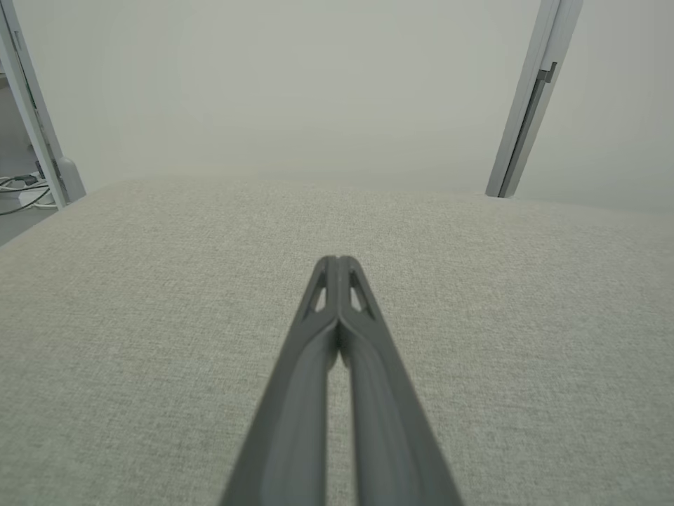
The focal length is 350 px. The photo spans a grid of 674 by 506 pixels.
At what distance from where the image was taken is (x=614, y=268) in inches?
11.67

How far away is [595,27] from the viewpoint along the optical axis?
536 mm

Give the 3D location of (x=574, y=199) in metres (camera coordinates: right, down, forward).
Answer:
(0.514, -0.115, 0.714)

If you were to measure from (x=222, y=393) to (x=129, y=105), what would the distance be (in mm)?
762

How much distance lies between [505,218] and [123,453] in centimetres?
37.9

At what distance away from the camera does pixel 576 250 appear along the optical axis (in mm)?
318

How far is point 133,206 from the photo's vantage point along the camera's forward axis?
386 millimetres

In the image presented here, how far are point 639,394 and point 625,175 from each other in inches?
26.56

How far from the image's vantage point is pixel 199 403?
19.0 cm

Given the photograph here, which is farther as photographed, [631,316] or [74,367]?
[631,316]

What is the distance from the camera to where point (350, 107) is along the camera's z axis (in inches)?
26.19

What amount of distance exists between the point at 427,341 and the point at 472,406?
0.046 m

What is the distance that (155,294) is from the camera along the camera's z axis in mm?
259

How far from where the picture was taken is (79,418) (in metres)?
0.184

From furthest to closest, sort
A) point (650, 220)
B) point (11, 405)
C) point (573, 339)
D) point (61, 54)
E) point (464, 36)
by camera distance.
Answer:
1. point (61, 54)
2. point (464, 36)
3. point (650, 220)
4. point (573, 339)
5. point (11, 405)

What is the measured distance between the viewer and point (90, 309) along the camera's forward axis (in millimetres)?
246

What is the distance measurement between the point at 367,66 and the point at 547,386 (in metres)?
0.600

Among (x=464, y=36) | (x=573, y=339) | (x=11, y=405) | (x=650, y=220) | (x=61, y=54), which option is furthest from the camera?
(x=61, y=54)

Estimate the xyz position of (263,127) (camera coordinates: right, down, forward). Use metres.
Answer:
(-0.150, -0.263, 0.712)

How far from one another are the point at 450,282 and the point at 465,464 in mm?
135

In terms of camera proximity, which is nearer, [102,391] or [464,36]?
[102,391]

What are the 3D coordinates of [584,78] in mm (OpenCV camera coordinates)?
(448, -315, 582)

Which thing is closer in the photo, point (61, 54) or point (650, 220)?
point (650, 220)
